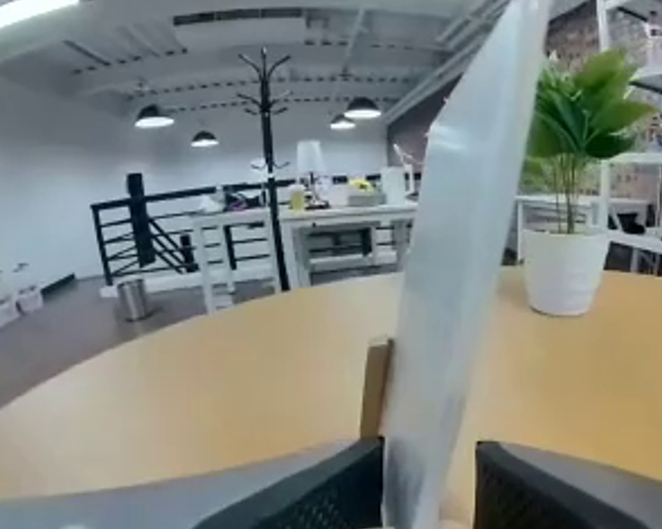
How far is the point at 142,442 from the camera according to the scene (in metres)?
0.24

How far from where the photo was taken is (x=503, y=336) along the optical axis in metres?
0.32

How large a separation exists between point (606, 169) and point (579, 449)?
194.2 centimetres

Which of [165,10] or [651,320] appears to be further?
[165,10]

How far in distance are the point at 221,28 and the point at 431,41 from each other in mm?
2687

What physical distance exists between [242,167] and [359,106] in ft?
8.59

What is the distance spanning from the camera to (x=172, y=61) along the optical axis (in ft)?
15.87

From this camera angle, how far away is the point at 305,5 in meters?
3.04

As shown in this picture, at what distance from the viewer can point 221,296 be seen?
3.32m

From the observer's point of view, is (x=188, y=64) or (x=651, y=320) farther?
(x=188, y=64)

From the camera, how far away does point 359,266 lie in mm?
3933

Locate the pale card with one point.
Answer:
[451,255]

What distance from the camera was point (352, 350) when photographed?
1.135ft

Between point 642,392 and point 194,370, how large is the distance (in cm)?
41.0

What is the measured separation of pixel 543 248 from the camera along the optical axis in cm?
31.2

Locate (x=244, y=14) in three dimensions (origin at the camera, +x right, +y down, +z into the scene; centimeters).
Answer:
(-108.3, -266.1, 337.5)

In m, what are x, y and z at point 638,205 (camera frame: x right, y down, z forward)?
(2.062, -0.442, 1.696)

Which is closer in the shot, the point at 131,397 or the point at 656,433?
the point at 656,433
